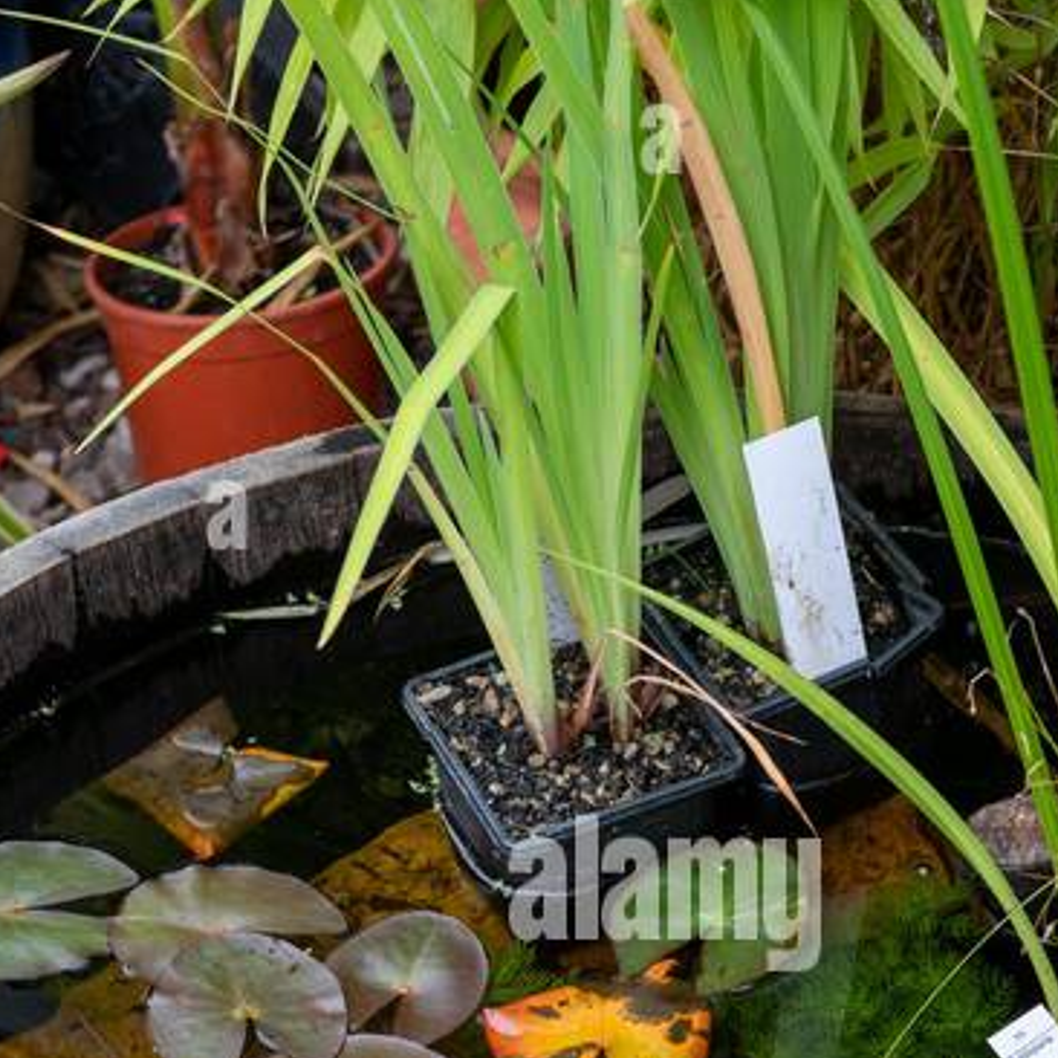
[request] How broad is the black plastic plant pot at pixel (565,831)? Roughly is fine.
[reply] 10 cm.
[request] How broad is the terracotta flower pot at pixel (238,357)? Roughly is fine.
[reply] 12 cm.
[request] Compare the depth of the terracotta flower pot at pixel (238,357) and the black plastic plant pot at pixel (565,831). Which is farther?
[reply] The terracotta flower pot.
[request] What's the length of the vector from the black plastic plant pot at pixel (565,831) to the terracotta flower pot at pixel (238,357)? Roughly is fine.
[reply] 52 cm.
